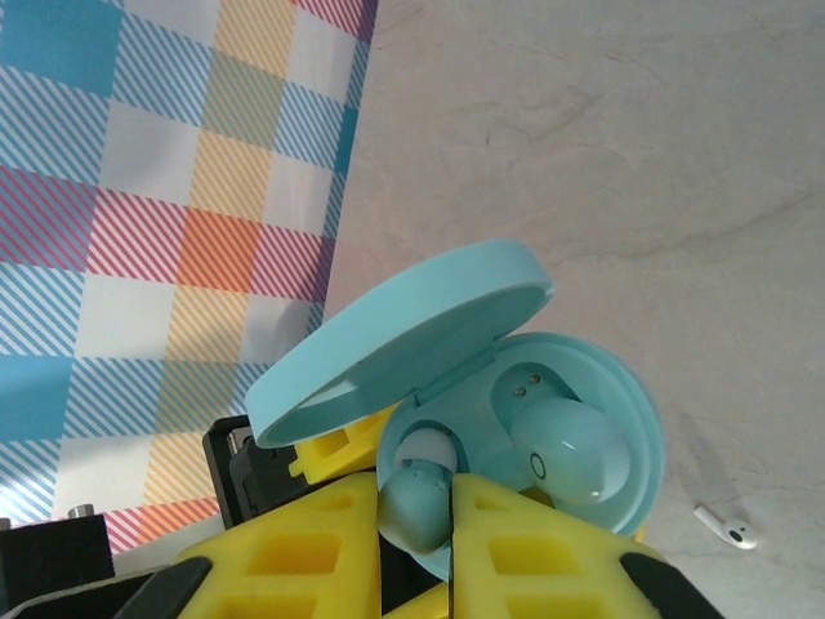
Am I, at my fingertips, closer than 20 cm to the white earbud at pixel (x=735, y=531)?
no
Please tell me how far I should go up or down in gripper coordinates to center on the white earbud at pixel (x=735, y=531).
down 15.0 cm
